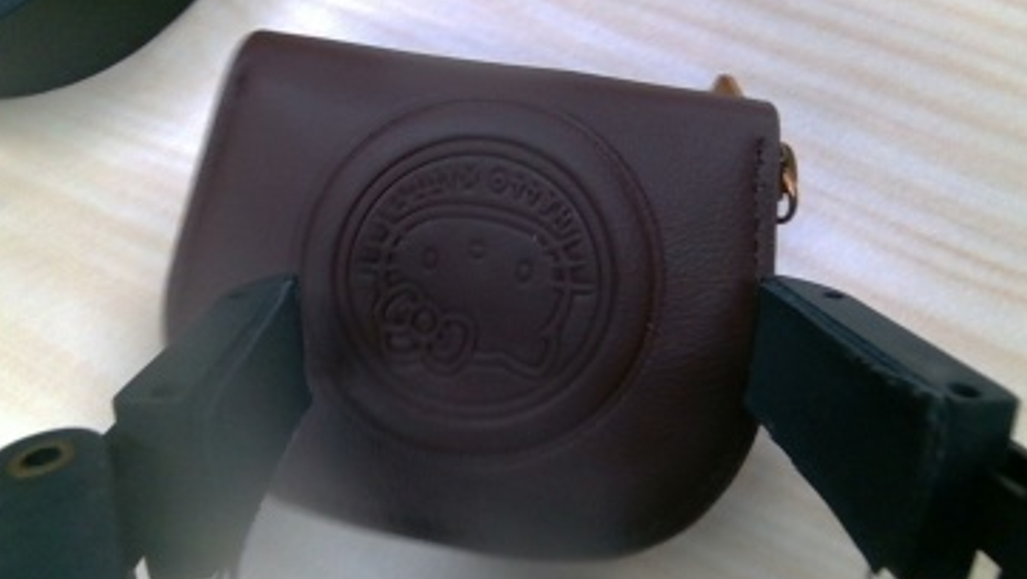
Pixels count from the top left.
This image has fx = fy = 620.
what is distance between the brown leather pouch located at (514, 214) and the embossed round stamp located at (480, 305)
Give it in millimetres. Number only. 17
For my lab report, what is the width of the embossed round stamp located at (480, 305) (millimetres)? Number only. 61
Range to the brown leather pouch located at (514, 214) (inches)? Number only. 4.2
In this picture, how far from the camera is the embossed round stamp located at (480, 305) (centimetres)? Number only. 10.8
